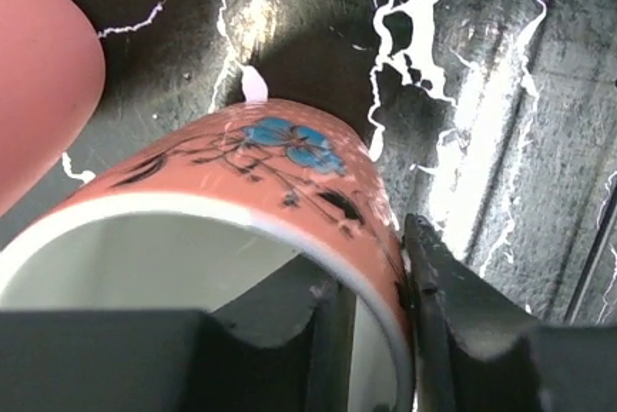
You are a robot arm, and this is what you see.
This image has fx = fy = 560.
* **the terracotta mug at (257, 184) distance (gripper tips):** 56 mm
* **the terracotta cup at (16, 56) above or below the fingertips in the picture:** above
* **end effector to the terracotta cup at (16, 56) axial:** 20 mm
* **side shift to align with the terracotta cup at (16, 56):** left by 88 mm
